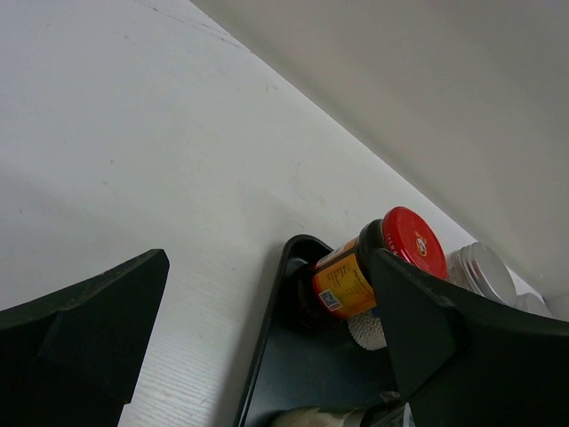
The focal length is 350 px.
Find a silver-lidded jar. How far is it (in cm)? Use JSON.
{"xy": [476, 269], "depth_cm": 27.1}
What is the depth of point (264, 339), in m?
0.270
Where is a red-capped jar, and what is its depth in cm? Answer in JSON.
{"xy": [334, 291], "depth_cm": 28.6}
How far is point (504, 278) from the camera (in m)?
0.288
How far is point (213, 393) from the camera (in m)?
0.249
